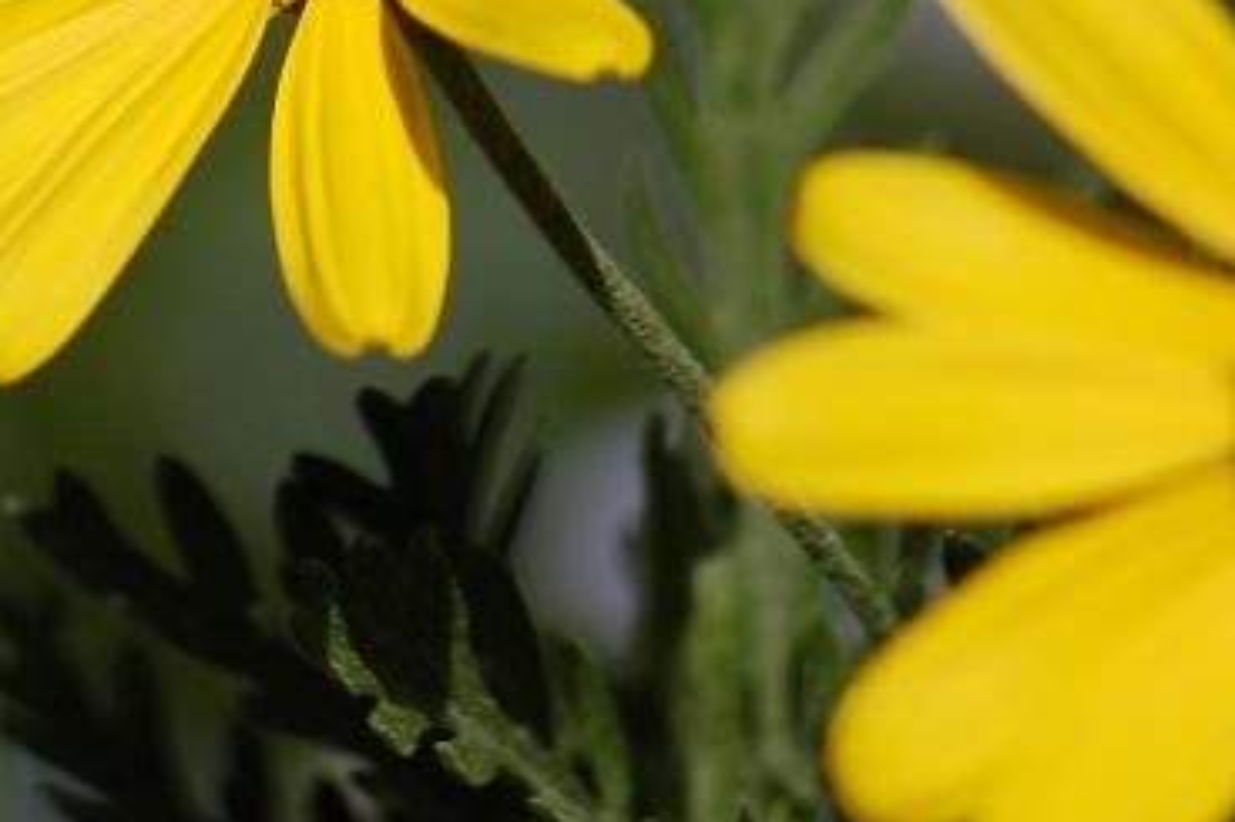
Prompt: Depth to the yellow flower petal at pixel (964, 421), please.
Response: Estimated at 18.1 centimetres.

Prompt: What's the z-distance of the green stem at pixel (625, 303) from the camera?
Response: It's roughly 19.4 centimetres from the lens.

